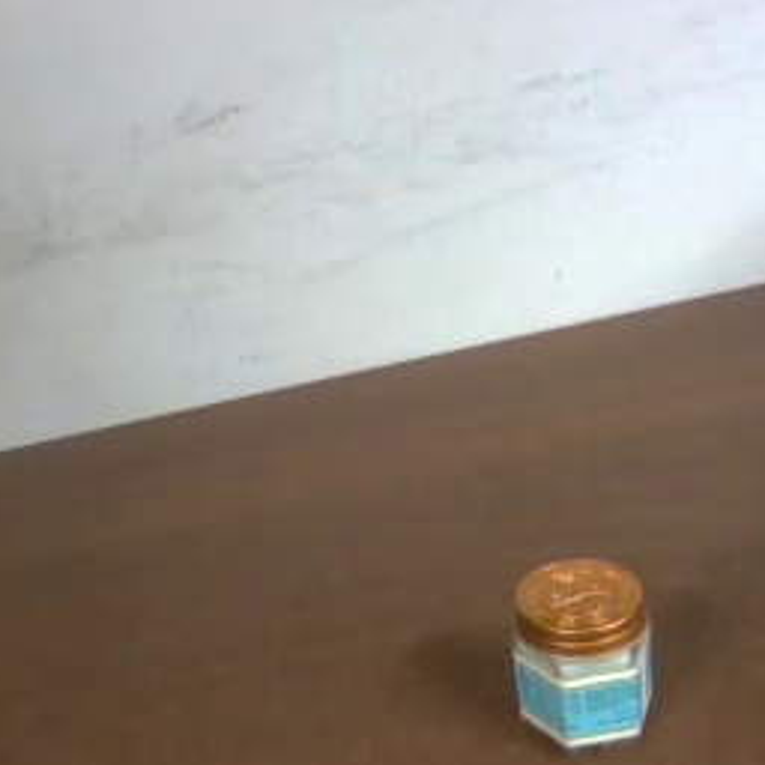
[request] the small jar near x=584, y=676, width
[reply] About 0.041 m.
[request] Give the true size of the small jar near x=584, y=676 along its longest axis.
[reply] About 0.060 m.
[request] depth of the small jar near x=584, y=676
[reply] About 0.300 m.
